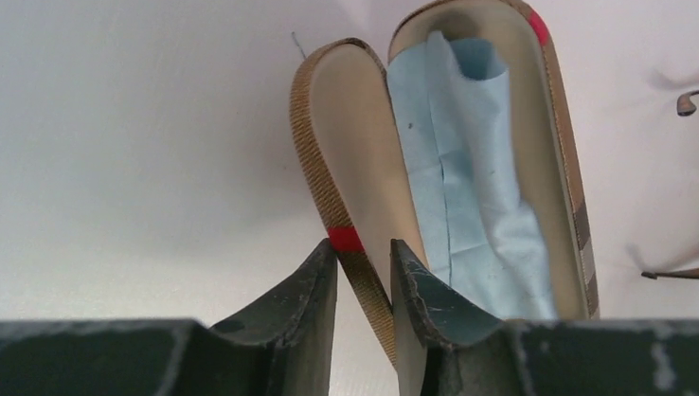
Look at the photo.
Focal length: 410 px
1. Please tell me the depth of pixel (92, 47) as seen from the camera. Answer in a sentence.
I'd estimate 125 mm.
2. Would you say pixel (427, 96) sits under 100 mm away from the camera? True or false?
false
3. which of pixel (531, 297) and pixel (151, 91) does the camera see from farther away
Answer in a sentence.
Pixel (531, 297) is deeper.
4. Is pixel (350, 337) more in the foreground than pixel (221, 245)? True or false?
false
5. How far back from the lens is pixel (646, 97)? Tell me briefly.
Close to 256 mm.
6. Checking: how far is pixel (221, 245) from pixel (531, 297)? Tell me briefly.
About 121 mm apart.
